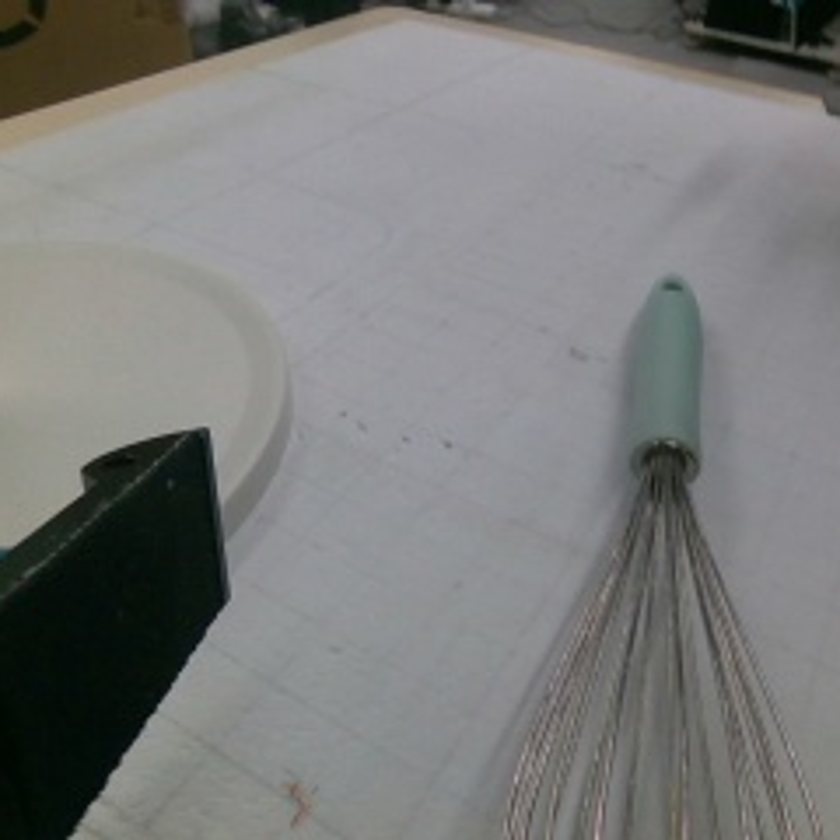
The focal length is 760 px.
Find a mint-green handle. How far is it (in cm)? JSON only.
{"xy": [666, 327], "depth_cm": 28.1}
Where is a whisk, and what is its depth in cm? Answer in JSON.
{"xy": [656, 754], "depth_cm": 18.0}
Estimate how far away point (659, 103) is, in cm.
55.2
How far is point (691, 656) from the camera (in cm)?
20.2
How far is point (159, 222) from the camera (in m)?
0.359
